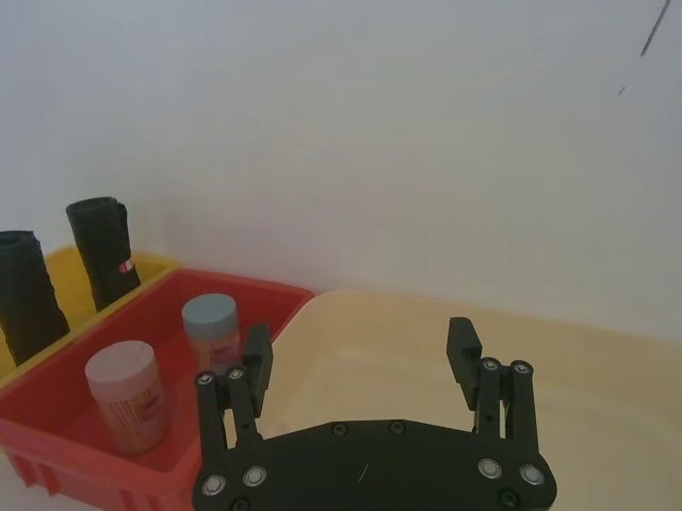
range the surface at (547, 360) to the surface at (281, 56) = 37.9 centimetres
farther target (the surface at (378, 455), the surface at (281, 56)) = The surface at (281, 56)
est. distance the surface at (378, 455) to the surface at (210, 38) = 41.0 centimetres
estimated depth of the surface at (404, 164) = 38.4 centimetres
